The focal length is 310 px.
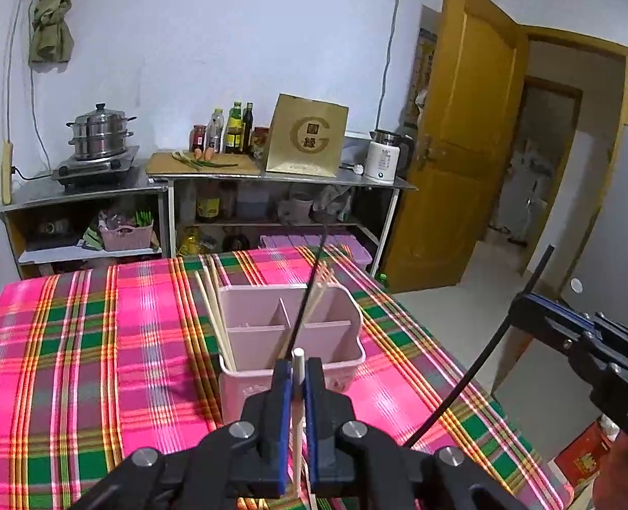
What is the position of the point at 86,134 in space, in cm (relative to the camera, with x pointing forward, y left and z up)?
(91.3, 86.0, 49.6)

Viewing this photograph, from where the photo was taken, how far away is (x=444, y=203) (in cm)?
169.2

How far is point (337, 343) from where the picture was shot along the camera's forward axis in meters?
0.34

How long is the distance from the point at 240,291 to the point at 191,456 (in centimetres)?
27.1

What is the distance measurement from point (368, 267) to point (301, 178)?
0.66 m

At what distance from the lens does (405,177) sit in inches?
55.33

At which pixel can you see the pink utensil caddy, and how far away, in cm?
(300,339), 32.3 cm

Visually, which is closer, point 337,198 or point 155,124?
point 155,124

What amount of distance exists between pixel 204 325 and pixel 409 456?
1.428ft

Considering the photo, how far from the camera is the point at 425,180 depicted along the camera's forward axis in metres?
1.55

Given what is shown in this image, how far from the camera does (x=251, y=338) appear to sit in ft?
0.99

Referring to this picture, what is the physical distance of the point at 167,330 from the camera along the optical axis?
0.43 meters

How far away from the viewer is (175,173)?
1022mm

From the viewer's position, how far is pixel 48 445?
21.0cm

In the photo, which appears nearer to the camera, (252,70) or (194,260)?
(194,260)

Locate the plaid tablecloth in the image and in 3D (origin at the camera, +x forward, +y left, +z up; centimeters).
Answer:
[86,375], at (31.6, 30.4, -15.4)

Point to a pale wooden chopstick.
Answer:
[298,426]

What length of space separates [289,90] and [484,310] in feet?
6.15

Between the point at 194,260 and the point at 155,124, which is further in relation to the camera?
the point at 155,124

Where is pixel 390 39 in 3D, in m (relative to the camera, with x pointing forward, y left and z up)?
(1.455, -0.449, 1.246)
